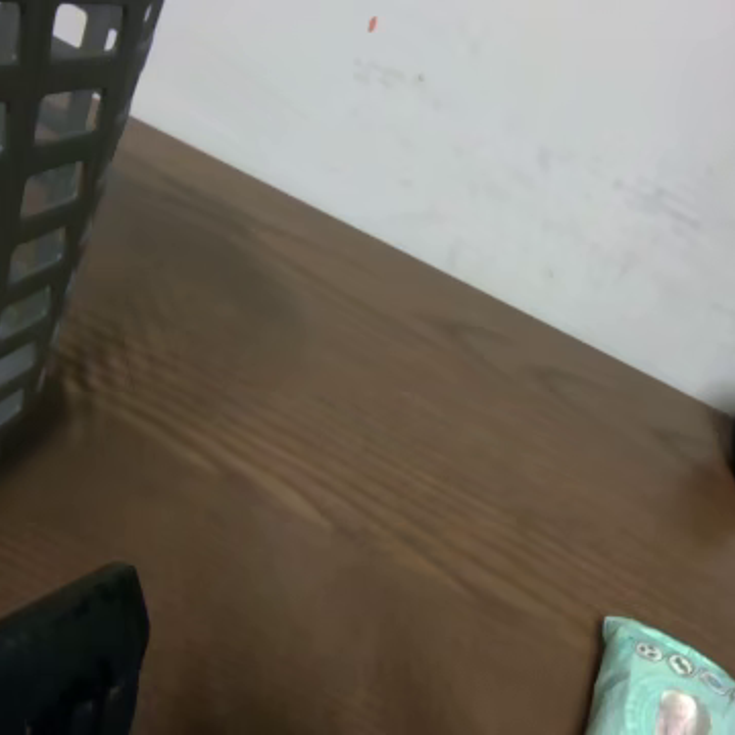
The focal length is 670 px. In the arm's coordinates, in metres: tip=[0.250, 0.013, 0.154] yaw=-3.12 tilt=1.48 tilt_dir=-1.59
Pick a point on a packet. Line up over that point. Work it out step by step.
Packet: pixel (666, 693)
Spot straight below the gripper: below the picture
Offset right in the picture: about 0.163 m
Offset up in the picture: about 0.105 m
Picture right, in the arm's axes = (cos(yaw), sin(yaw)) = (cos(-3.12), sin(-3.12)) = (-1.000, -0.022)
Picture up, in the arm's axes = (-sin(yaw), cos(yaw)) = (0.022, -1.000)
Move = offset right * picture right + offset up * picture up = 0.163 * (-1.000, -0.022) + 0.105 * (0.022, -1.000) = (-0.161, -0.109) m
New position = tip + move = (0.250, 0.013) + (-0.161, -0.109) = (0.089, -0.096) m
Distance to move = sqrt((-0.161)^2 + (-0.109)^2) = 0.194 m
Lined up already (within 0.02 m)? 0.194 >= 0.02, so no
